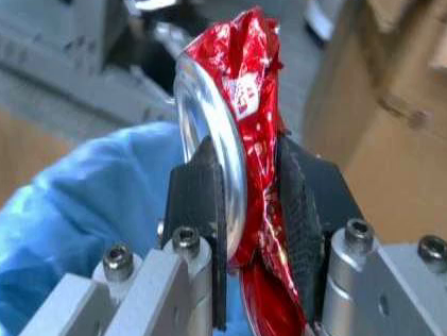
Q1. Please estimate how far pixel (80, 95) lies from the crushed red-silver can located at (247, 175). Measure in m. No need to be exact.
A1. 0.69 m.

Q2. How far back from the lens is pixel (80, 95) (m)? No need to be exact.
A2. 0.73 m.

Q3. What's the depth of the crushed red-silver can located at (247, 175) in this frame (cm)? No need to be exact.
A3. 13 cm.

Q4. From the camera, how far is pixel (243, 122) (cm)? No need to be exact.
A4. 13 cm.

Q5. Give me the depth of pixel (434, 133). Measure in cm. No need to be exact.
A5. 53 cm.

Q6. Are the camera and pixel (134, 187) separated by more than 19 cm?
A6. Yes.

